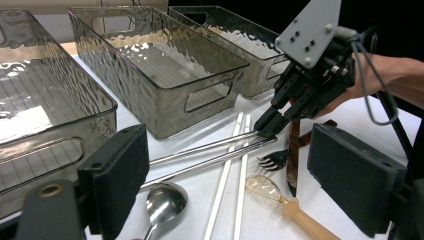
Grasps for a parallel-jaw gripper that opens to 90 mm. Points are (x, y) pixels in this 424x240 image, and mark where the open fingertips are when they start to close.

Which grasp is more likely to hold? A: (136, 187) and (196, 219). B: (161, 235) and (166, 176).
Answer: A

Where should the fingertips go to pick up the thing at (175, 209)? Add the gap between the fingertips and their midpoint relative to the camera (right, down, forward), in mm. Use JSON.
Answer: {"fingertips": [[138, 190], [190, 220]], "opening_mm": 58, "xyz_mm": [-45, 80, 202]}

